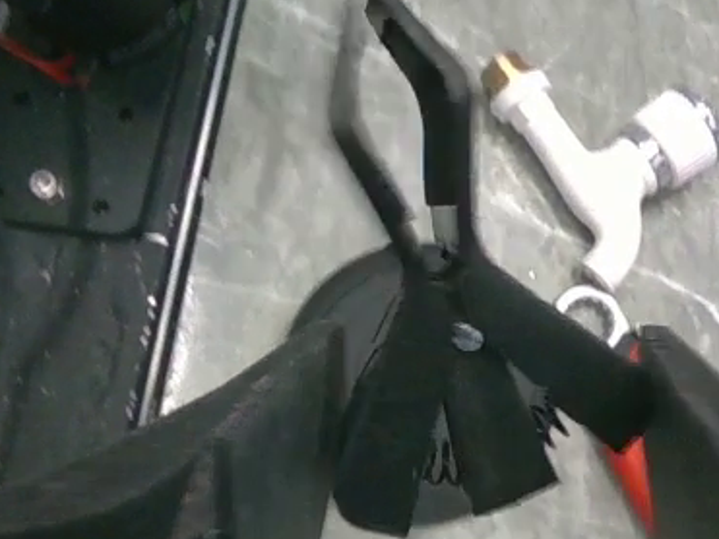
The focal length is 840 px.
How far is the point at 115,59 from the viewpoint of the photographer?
1.187 feet

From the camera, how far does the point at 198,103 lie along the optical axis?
0.368m

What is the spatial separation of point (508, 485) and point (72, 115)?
29.1 centimetres

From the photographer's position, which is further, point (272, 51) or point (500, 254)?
point (272, 51)

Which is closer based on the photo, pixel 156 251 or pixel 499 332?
pixel 499 332

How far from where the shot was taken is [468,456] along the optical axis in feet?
0.411

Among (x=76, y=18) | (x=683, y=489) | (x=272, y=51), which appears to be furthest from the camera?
(x=272, y=51)

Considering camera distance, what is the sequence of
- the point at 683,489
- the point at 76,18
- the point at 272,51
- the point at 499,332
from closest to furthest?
the point at 683,489 < the point at 499,332 < the point at 76,18 < the point at 272,51

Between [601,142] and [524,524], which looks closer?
[524,524]

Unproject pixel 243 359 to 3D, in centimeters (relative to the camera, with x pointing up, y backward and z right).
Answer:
(-3.5, -34.8, -4.4)

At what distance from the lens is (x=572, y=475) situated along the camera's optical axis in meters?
0.332

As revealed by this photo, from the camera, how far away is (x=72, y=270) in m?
0.356

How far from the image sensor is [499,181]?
0.361m

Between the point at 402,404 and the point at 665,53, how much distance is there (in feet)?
1.013

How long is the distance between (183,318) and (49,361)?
0.164 feet

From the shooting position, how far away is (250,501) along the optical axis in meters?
0.103

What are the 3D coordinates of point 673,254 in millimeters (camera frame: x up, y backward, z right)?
(6, -351, 137)

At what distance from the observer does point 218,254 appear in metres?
0.358

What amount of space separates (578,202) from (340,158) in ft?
0.339

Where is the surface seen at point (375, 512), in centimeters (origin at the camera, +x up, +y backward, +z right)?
(-3.6, -12.8, 0.3)

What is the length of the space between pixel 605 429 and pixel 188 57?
295mm

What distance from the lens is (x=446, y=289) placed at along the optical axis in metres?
0.120

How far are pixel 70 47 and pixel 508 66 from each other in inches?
6.86
